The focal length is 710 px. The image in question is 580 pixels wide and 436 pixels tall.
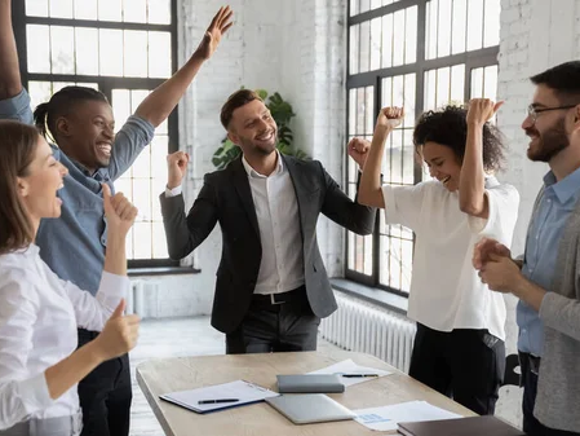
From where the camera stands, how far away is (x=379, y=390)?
2.26 metres

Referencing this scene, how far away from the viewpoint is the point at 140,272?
703 cm

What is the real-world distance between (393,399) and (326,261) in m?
4.34

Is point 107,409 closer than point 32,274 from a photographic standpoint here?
No

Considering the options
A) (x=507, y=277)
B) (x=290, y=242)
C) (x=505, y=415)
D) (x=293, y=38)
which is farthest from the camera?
(x=293, y=38)

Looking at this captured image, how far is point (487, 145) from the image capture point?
253 cm

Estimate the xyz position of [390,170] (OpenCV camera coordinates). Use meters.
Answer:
(0.81, -0.38, 5.68)

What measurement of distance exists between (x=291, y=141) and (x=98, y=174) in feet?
15.2

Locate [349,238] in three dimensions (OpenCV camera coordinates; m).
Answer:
(0.54, 0.19, 6.49)

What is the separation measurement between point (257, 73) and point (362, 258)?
227cm

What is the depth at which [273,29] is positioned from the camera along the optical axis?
722cm

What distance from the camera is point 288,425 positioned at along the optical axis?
1927 mm

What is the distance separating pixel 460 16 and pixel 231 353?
3.13 metres

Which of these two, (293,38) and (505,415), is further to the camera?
(293,38)

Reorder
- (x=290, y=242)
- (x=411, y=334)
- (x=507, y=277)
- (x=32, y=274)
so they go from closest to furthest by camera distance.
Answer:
(x=32, y=274) → (x=507, y=277) → (x=290, y=242) → (x=411, y=334)

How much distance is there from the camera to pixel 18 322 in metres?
1.38

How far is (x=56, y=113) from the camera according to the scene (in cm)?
228

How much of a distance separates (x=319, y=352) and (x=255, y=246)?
0.50m

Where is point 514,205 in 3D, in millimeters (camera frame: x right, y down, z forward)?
(778, -45, 2447)

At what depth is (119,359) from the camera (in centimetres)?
227

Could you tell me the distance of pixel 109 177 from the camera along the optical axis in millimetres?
2402

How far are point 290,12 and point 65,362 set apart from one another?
19.8 feet

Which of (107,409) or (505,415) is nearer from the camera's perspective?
(107,409)
